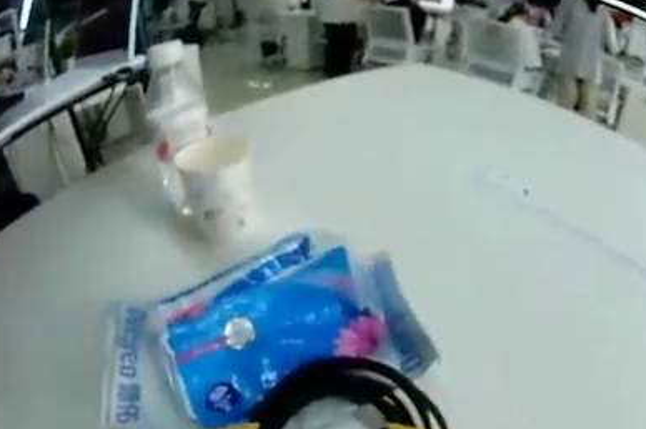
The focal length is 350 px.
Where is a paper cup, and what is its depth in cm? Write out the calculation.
Position in the image: (227, 218)
Edges: (185, 190), (250, 186)
Size in pixels = √((250 - 185)² + (190 - 186)²) = 65 px
Actual size ≈ 5.4 cm
Depth = focal length × actual size / size in pixels = 350 × 5.4 / 65 = 29.1 cm
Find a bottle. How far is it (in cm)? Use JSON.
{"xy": [175, 102], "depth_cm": 27.4}
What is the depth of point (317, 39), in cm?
322.3
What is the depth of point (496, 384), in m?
0.198
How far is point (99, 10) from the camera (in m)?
0.410
